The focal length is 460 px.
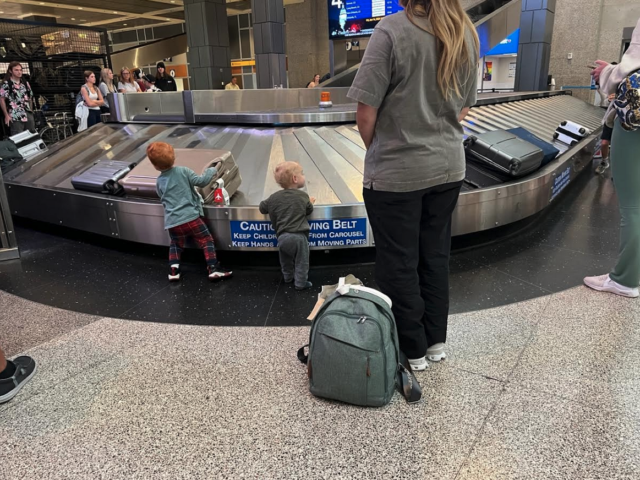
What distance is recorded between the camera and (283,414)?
1.85 m

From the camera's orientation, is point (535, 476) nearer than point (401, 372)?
Yes

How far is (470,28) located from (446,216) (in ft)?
2.44

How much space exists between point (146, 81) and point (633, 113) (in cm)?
982

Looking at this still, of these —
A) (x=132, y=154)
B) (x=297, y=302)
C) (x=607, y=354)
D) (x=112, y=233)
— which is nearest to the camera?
(x=607, y=354)

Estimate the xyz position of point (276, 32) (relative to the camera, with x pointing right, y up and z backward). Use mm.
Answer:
(-1028, 4900, -10866)

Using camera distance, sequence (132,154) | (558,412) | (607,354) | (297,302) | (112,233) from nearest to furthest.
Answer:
(558,412)
(607,354)
(297,302)
(112,233)
(132,154)

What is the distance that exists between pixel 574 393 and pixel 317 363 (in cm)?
109

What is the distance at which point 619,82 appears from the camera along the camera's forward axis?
2483mm

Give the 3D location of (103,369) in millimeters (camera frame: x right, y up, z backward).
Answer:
(-1051, -628, -2226)

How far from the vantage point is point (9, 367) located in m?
2.10

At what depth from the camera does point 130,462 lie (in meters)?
1.63

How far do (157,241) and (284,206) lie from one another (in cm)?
125

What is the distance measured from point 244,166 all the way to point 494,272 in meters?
2.24

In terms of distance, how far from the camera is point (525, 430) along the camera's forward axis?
5.64 ft

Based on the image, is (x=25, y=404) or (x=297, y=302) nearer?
(x=25, y=404)

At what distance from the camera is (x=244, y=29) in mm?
21794

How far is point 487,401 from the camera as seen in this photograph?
190 cm

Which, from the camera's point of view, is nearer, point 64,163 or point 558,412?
point 558,412

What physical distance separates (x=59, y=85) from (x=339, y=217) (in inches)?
389

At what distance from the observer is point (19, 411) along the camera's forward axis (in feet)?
6.40

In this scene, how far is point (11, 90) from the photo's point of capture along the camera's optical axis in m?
7.35

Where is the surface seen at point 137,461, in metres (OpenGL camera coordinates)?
(-0.65, -0.79, -1.63)
